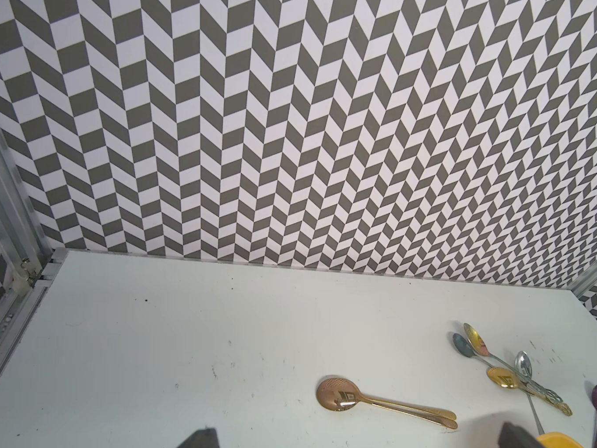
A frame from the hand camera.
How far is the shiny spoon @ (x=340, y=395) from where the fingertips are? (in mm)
327
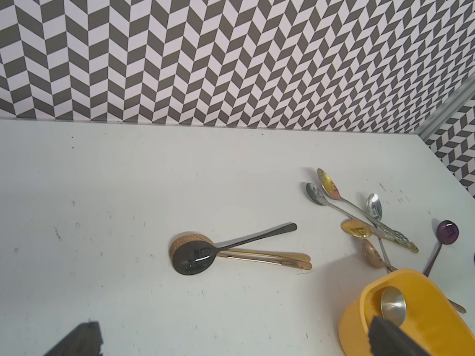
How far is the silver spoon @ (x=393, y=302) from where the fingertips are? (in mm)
414
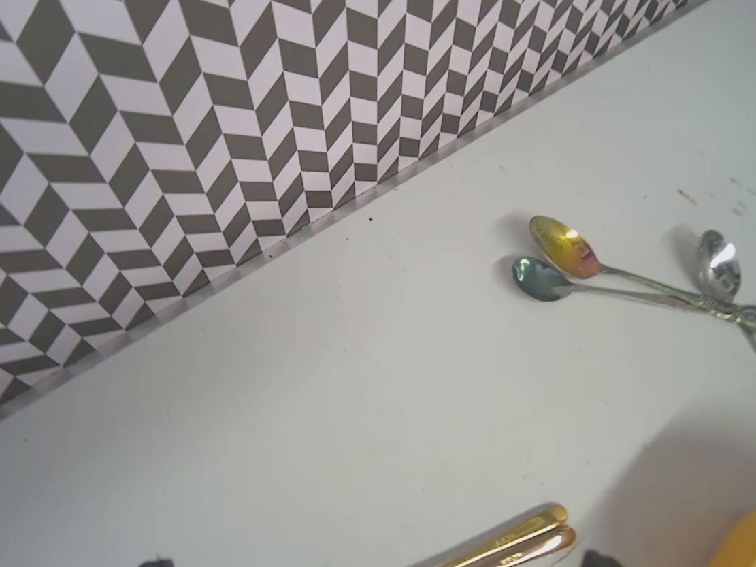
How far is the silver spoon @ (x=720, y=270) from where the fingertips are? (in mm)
412
